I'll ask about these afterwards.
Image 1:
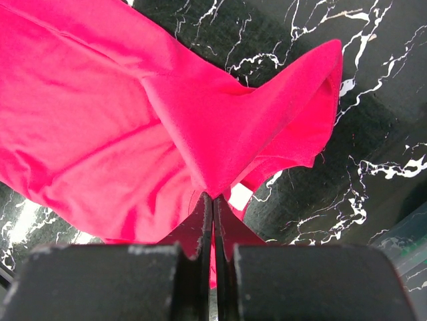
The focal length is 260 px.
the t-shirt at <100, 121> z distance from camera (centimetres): 32.7
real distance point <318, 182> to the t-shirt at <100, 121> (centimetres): 27.1
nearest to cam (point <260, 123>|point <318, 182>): point <260, 123>
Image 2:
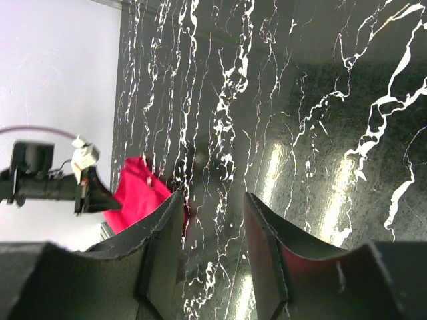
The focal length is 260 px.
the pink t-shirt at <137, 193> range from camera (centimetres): 60.5
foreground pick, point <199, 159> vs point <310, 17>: point <310, 17>
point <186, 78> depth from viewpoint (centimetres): 48.0
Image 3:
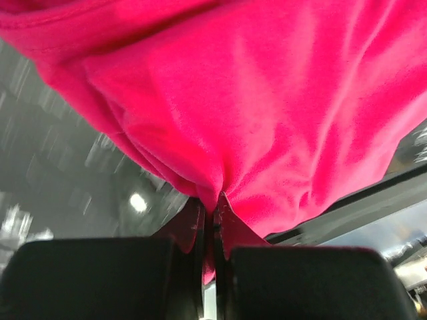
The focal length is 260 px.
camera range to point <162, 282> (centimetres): 3.4
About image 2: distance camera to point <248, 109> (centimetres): 36.5
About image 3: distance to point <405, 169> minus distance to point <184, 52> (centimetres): 23.2
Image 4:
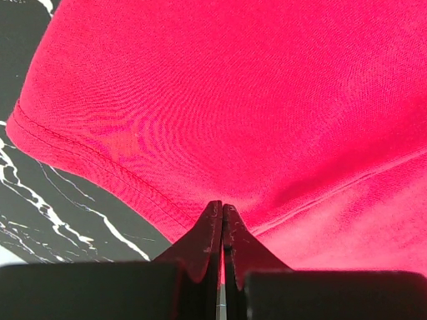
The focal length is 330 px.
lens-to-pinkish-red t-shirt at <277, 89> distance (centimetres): 11.8
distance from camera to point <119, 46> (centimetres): 12.2
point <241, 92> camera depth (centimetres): 12.2
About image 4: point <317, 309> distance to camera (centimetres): 3.0
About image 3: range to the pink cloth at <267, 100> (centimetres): 12.9
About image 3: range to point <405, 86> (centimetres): 15.6
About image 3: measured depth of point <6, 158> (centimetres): 14.4
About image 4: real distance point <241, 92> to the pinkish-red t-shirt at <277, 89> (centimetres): 1.4
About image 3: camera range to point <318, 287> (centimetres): 3.0
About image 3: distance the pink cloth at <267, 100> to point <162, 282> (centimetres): 11.1
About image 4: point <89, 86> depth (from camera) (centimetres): 13.5
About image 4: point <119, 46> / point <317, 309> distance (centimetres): 11.6
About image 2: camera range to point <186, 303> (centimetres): 51.4
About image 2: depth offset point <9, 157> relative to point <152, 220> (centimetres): 61.4
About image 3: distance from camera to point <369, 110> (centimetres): 16.1
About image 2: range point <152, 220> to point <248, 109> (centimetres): 28.9
